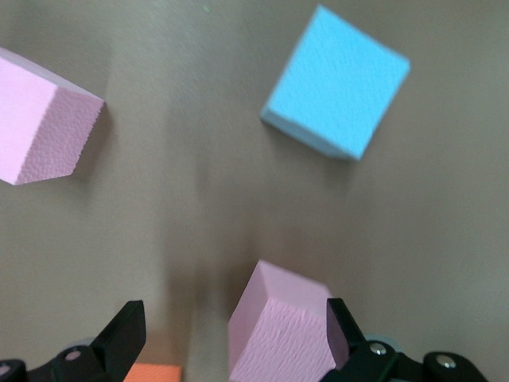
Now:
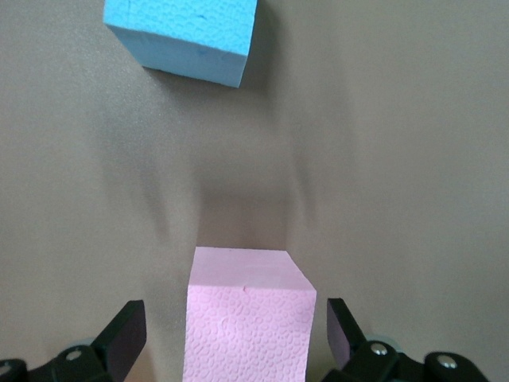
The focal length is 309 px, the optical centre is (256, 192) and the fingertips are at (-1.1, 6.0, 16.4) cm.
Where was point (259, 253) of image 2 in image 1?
[304, 281]
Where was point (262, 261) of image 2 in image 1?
[308, 289]
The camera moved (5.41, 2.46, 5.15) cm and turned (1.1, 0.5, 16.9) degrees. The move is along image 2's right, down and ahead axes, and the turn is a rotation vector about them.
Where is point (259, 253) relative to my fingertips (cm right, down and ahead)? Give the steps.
Match in image 1: (304, 281)
Lens distortion: small
With the camera's turn undone = (304, 281) rotated by (-1.1, -0.5, -16.9) degrees = (326, 270)
Shift in x = 326 - 259 = 67 px
Pixels from centre = 326 - 256 = 70 px
Depth = (focal length * move right - pixels from centre * move ahead) / shift = (309 * 5.41 - 70 * 5.15) / 67 = (1671.69 - 360.5) / 67 = 1311.19 / 67 = 19.6 cm
Right of the camera = (x - centre x) * depth / focal length = (259 - 256) * 19.6 / 309 = 0.2 cm
Down from the camera = (y - centre y) * depth / focal length = (253 - 192) * 19.6 / 309 = 3.9 cm
From the fingertips = (right, down, depth) - fingertips = (0.2, 3.9, 19.6) - (-1.1, 6.0, 16.4) = (1.3, -2.1, 3.2) cm
Between the fingers? no
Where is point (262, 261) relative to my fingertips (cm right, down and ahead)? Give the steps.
Match in image 1: (308, 289)
Lens distortion: small
With the camera's turn undone = (308, 289) rotated by (-1.1, -0.5, -16.9) degrees = (332, 276)
Shift in x = 332 - 262 = 70 px
Pixels from centre = 332 - 256 = 76 px
Depth = (focal length * move right - pixels from centre * move ahead) / shift = (309 * 5.41 - 76 * 5.15) / 70 = (1671.69 - 391.4) / 70 = 1280.29 / 70 = 18.3 cm
Right of the camera = (x - centre x) * depth / focal length = (262 - 256) * 18.3 / 309 = 0.4 cm
Down from the camera = (y - centre y) * depth / focal length = (261 - 192) * 18.3 / 309 = 4.1 cm
From the fingertips = (right, down, depth) - fingertips = (0.4, 4.1, 18.3) - (-1.1, 6.0, 16.4) = (1.5, -1.9, 1.9) cm
Between the fingers? no
